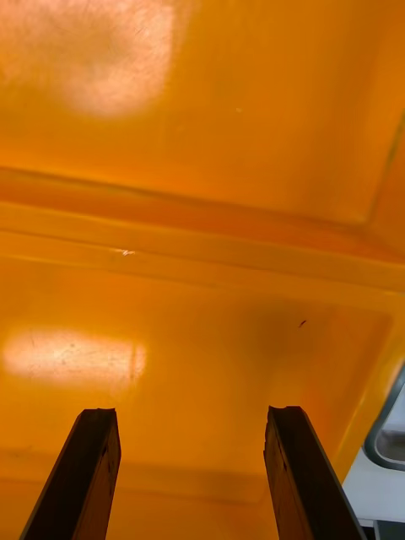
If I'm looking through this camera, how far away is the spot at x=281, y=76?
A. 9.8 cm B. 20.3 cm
B

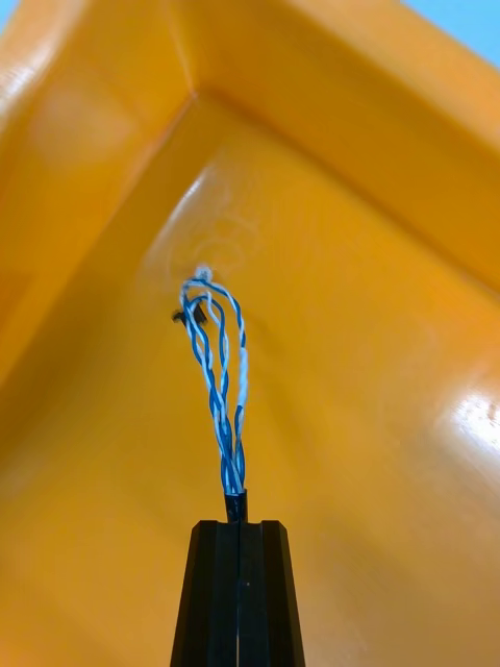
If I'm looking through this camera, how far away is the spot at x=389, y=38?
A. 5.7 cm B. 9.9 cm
B

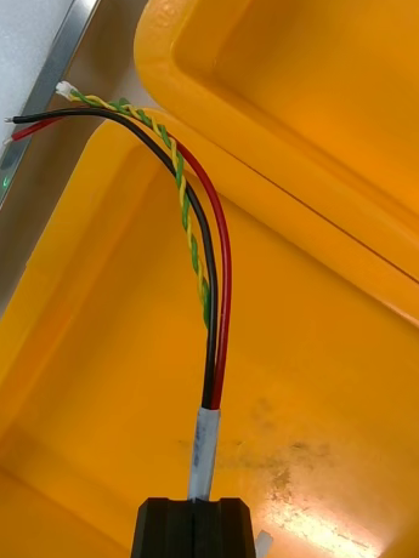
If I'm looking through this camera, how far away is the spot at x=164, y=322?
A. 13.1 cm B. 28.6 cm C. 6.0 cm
B

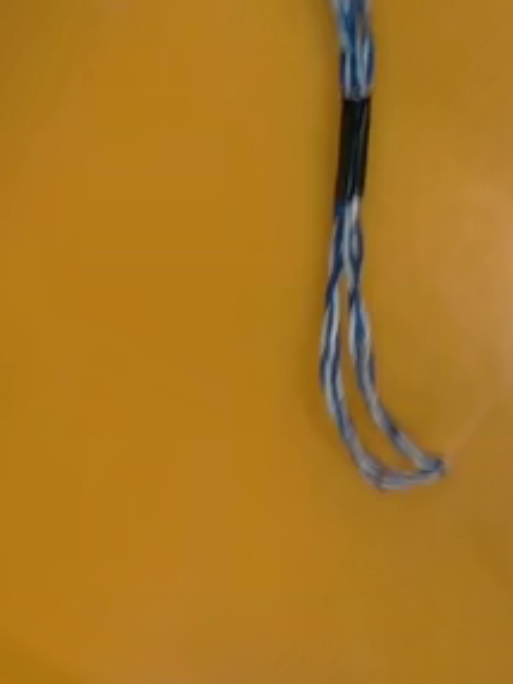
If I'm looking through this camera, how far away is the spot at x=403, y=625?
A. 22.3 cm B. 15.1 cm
A

